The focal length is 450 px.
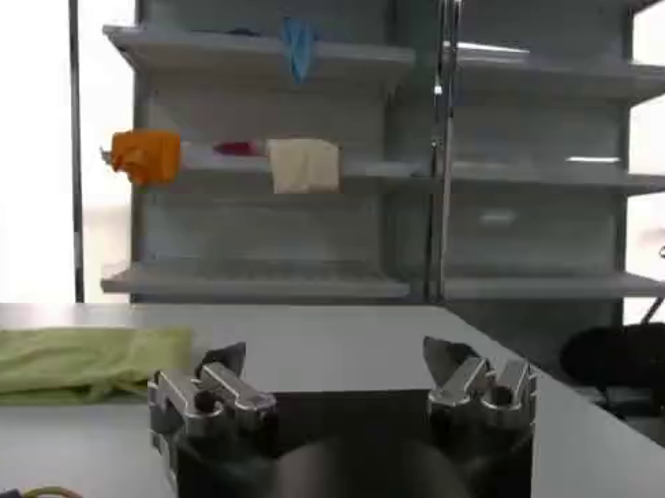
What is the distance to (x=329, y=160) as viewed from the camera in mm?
1311

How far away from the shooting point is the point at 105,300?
181.7 centimetres

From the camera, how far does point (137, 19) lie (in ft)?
5.26

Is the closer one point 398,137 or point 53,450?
point 53,450

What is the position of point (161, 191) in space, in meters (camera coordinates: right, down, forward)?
(-0.612, -0.205, 1.617)

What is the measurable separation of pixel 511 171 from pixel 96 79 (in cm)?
156.1

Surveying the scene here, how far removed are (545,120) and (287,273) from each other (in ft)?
3.76

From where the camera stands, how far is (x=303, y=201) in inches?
65.92

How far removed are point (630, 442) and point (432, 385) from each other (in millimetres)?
176

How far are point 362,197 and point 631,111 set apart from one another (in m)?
1.13

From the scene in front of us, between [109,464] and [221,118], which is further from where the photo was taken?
[221,118]

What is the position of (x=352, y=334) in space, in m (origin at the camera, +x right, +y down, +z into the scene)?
(0.029, 0.123, 0.645)

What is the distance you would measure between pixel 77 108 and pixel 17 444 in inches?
40.67

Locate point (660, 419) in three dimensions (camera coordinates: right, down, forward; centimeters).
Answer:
(98.8, 51.4, 135.1)

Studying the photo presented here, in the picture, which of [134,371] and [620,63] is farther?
[620,63]

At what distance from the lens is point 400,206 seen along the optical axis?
155.9 cm

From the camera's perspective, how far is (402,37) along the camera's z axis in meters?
1.56

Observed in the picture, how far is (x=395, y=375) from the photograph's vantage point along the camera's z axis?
49.5cm

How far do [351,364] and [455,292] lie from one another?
0.87 metres

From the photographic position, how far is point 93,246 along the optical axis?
1804 millimetres

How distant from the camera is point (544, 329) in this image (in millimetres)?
1712

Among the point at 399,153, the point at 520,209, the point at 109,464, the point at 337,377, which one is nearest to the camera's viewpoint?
the point at 109,464

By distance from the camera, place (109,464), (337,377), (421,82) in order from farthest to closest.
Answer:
(421,82) > (337,377) > (109,464)
